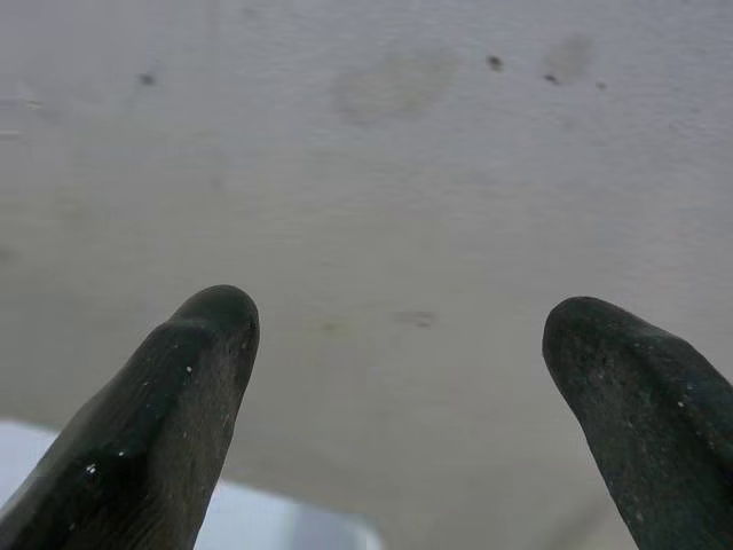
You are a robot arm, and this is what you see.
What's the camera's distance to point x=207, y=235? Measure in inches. Somewhere near 15.3 in.
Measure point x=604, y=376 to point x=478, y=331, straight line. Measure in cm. That's roughly 28.6 cm.
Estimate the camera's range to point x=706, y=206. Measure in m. Roughly 0.286 m from the viewpoint.
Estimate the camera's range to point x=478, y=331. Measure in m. Its depth is about 0.364 m.
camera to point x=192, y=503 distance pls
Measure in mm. Somewhere near 71 mm.
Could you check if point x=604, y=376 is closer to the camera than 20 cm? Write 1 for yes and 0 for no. 1
